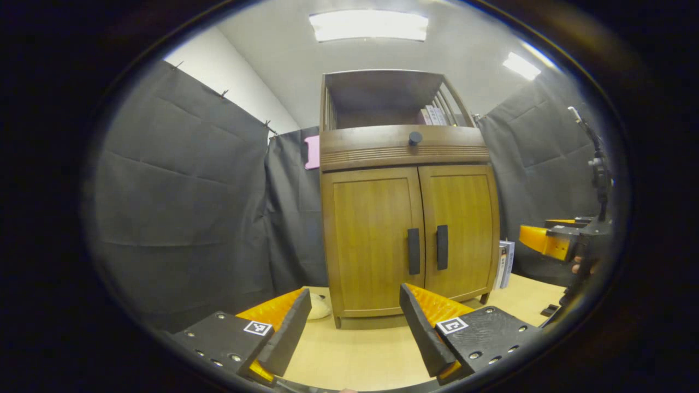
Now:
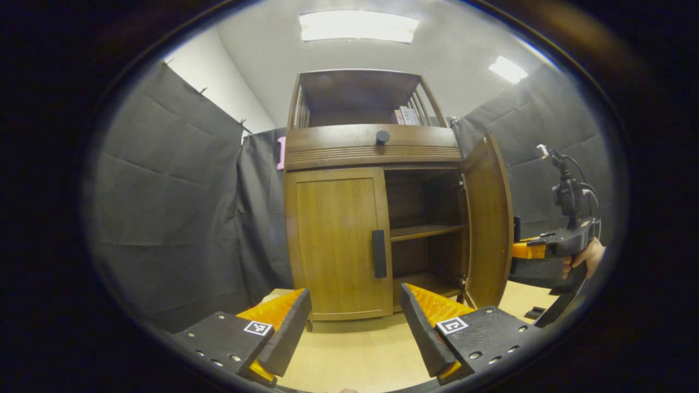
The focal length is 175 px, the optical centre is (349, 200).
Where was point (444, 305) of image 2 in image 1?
on the gripper
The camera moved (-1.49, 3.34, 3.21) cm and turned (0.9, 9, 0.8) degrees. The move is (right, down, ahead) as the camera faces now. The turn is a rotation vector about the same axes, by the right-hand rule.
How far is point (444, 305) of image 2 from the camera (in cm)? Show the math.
Same point in image 1: it moves with the camera, so can't triangulate
Depth by eye ≈ 8.6 cm
